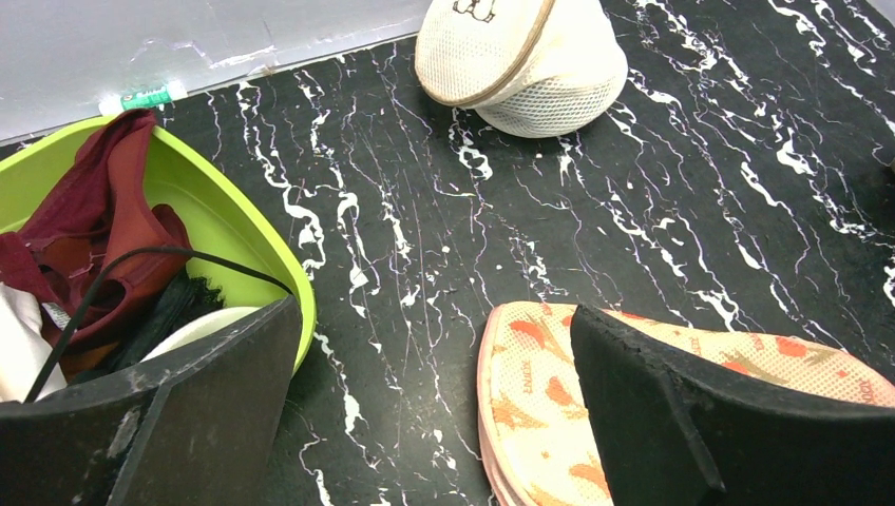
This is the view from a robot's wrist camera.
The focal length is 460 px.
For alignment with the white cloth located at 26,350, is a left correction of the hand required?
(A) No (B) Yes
(B)
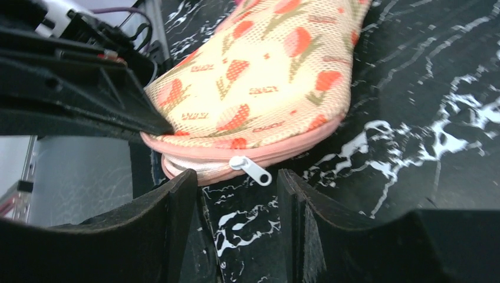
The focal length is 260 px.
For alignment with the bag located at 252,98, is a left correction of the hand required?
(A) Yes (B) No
(B)
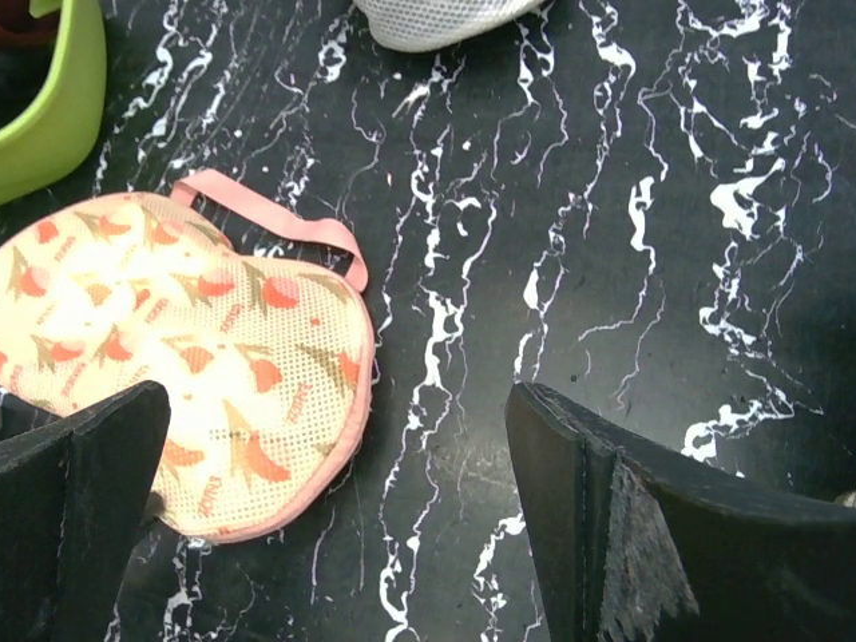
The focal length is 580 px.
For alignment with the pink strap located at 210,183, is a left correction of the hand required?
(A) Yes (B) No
(A)
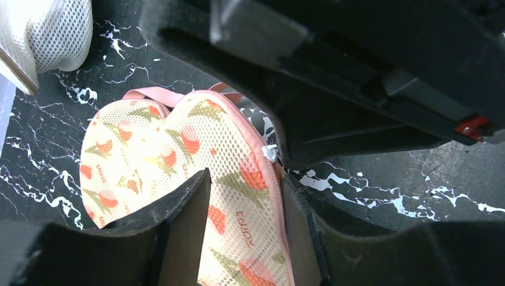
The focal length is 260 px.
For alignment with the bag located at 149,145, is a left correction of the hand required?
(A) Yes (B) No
(A)
